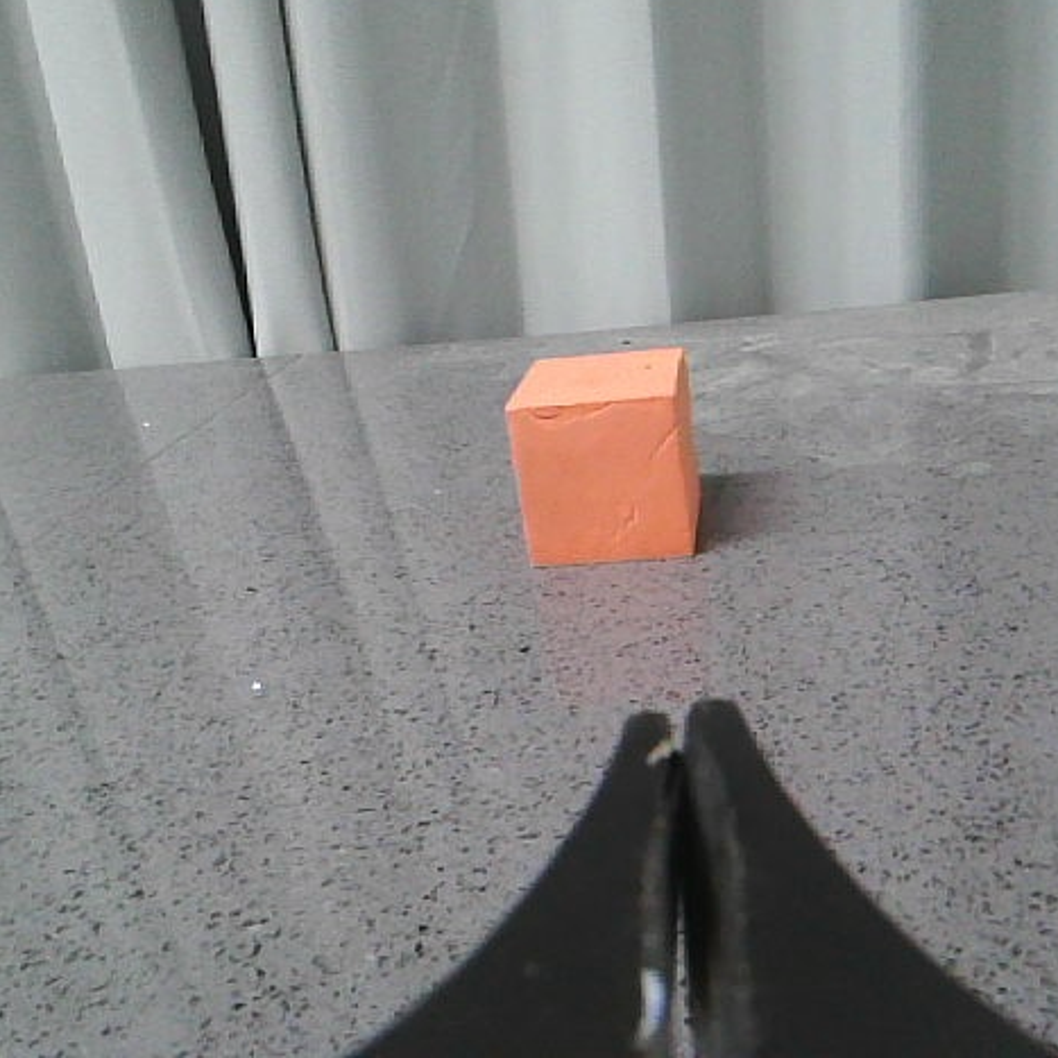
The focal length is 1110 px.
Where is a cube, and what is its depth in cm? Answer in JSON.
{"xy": [601, 436], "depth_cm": 38.4}
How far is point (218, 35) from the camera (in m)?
0.67
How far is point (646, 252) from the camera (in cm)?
71.8
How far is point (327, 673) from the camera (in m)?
0.35
